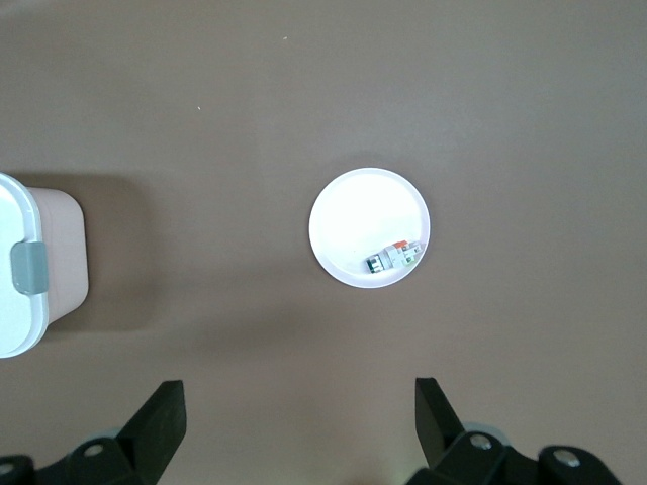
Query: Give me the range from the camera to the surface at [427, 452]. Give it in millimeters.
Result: 132
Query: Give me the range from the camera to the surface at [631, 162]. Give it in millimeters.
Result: 595
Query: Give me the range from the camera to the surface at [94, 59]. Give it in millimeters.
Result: 594
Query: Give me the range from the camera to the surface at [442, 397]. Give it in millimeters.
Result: 130
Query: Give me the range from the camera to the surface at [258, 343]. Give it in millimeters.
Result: 643
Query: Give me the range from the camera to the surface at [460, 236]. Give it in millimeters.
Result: 615
